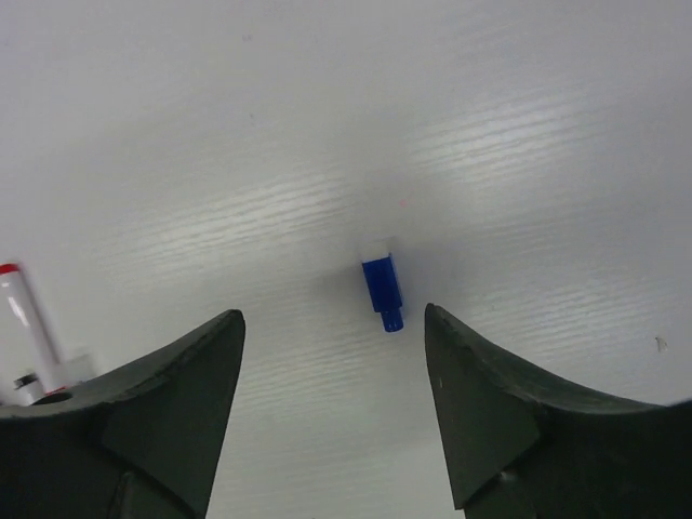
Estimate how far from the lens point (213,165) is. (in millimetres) 197 millimetres
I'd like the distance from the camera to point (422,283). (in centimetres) 19.1 centimetres
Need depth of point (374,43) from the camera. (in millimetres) 178 millimetres
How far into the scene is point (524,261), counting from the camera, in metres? 0.183 metres
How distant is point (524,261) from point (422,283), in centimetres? 4.5 centimetres
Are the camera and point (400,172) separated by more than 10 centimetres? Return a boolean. true
